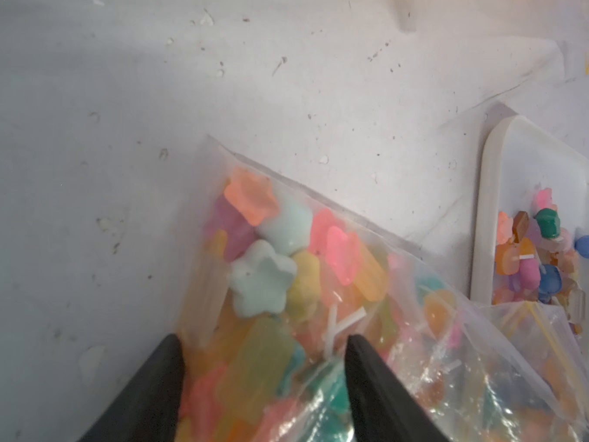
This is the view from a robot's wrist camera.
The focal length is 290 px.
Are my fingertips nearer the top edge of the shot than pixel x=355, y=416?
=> Yes.
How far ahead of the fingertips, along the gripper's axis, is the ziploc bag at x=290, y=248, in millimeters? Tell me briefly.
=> 20 mm along the approach axis.
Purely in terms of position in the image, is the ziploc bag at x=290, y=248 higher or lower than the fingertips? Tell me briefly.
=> The ziploc bag at x=290, y=248 is higher in the image.
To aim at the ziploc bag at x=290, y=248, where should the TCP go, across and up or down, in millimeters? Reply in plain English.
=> 7 mm right and 23 mm up to line up with the ziploc bag at x=290, y=248.
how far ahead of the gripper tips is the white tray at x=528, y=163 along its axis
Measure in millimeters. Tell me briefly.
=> Still 165 mm.
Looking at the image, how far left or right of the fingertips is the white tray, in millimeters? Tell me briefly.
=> Estimate: 218 mm right.
